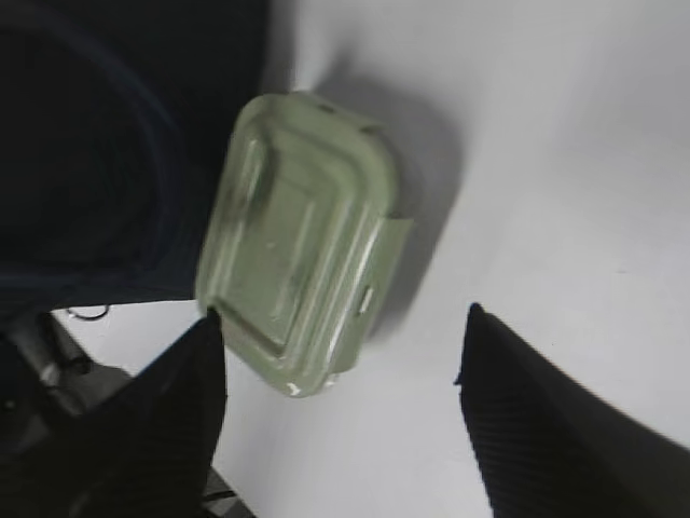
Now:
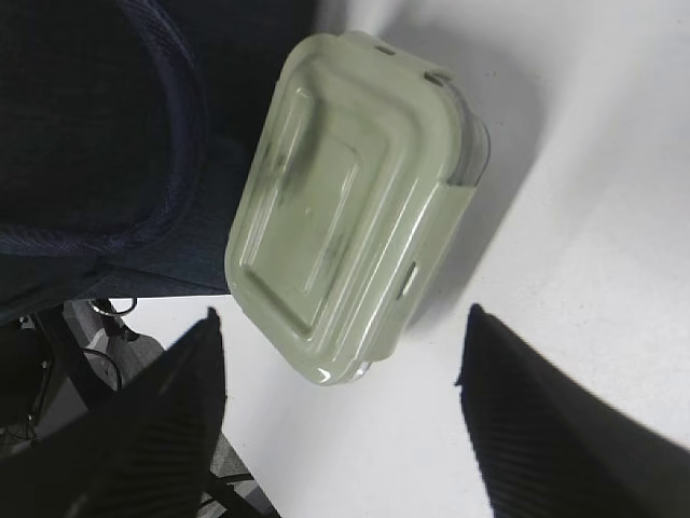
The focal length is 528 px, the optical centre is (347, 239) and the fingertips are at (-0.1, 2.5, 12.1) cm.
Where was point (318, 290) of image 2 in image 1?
[287, 314]
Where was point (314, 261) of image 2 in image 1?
[280, 289]
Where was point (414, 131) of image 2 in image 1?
[357, 175]
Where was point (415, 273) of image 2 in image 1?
[370, 294]
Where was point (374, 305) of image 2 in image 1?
[337, 324]
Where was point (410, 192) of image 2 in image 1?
[359, 226]
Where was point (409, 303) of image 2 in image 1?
[366, 321]
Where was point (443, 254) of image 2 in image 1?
[391, 276]
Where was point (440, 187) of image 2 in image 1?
[384, 221]
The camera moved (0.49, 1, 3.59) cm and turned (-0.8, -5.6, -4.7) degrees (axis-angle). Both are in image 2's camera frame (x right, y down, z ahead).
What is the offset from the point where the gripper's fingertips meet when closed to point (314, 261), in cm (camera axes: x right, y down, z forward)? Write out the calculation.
In image 1: (280, 289)
Lens distortion: small, but the shift is too small to rely on once the turn is undone
Estimated depth ~ 23.2 cm
Right of the camera = (x - centre x) * depth / focal length = (314 - 347) * 23.2 / 528 = -1.4 cm
Down from the camera = (y - centre y) * depth / focal length = (261 - 239) * 23.2 / 528 = 1.0 cm
Offset = (right, down, depth) - fingertips = (-1.4, 1.0, 23.2) - (-0.1, 2.5, 12.1) = (-1.3, -1.5, 11.1) cm
Between the fingers? no
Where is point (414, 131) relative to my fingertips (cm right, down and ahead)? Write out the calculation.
In image 1: (357, 175)
Lens distortion: small
Without the rotation = (357, 175) rotated by (0.8, 5.6, 4.7) degrees = (414, 170)
Disparity in y = 170 - 131 = 39 px
Pixels from centre = 170 - 239 = -69 px
Depth = (focal length * move down - pixels from centre * move ahead) / disparity = (528 * 1 - (-69) * 3.59) / 39 = (528 - (-247.71)) / 39 = 775.71 / 39 = 19.9 cm
Right of the camera = (x - centre x) * depth / focal length = (414 - 347) * 19.9 / 528 = 2.5 cm
Down from the camera = (y - centre y) * depth / focal length = (131 - 239) * 19.9 / 528 = -4.1 cm
Offset = (right, down, depth) - fingertips = (2.5, -4.1, 19.9) - (-0.1, 2.5, 12.1) = (2.6, -6.6, 7.8) cm
Between the fingers? no
